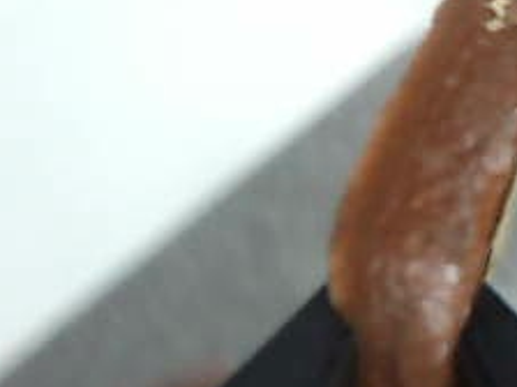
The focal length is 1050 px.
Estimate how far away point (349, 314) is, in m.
0.111
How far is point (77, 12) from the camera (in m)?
0.697
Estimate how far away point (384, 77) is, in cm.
97.2
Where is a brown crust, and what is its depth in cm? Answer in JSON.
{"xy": [423, 203], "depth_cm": 10.6}
